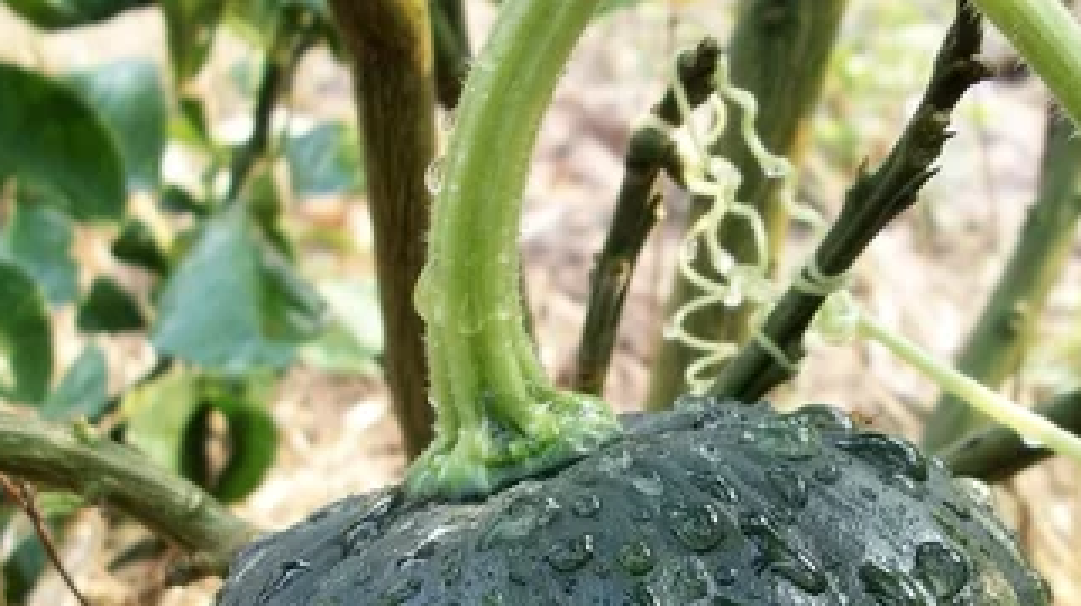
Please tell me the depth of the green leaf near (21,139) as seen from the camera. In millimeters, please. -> 795mm.
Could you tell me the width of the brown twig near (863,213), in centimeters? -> 0.9cm.
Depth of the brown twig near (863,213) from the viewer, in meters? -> 0.600m.
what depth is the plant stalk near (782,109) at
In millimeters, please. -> 738mm.
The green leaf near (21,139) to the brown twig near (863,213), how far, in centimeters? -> 28.0cm.
